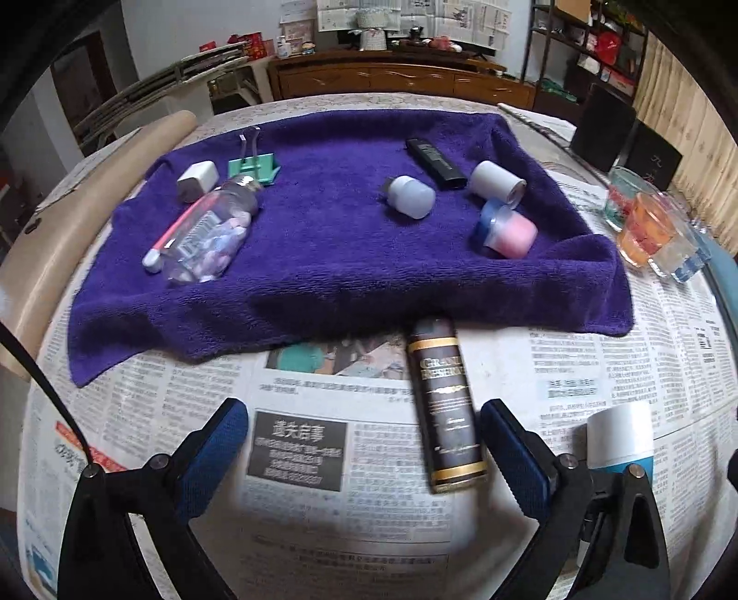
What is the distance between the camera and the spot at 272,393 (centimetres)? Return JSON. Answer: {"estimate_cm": 12.0}
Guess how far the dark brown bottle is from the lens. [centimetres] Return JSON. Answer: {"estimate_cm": 10.7}
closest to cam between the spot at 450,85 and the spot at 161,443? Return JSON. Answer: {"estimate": "spot at 161,443"}
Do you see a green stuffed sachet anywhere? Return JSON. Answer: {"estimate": false}
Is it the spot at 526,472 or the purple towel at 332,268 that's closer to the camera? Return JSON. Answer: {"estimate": "spot at 526,472"}
